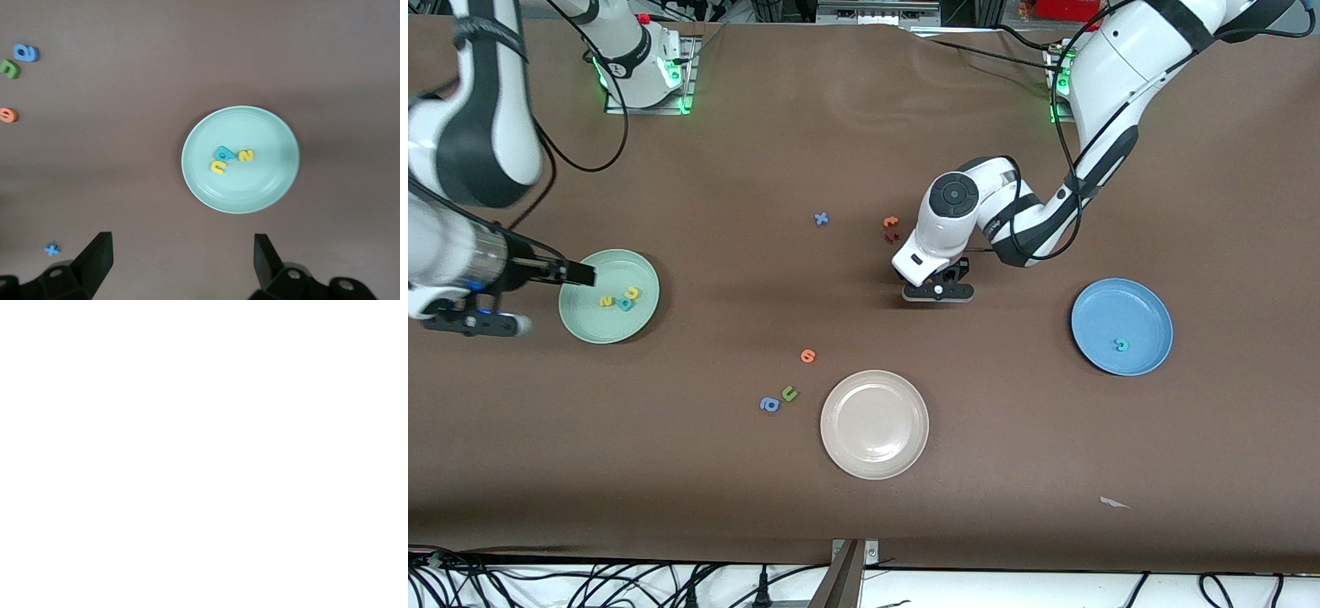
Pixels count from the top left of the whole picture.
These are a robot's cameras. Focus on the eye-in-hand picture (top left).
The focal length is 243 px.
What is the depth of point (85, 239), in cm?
51.5
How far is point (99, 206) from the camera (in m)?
0.484
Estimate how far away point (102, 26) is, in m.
0.370
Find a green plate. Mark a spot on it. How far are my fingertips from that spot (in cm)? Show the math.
Where the fingertips would meet: at (185, 239), depth ≈ 16.4 cm
Green plate: at (262, 181), depth ≈ 44.4 cm
Ahead = object depth − fingertip depth = 44.4 − 16.4 = 28.0 cm
Right of the fingertips ≈ 12.3 cm
Down from the fingertips ≈ -0.4 cm
Straight-line distance = √(ahead² + right² + down²) = √(28.0² + 12.3² + (-0.4)²) = 30.6 cm
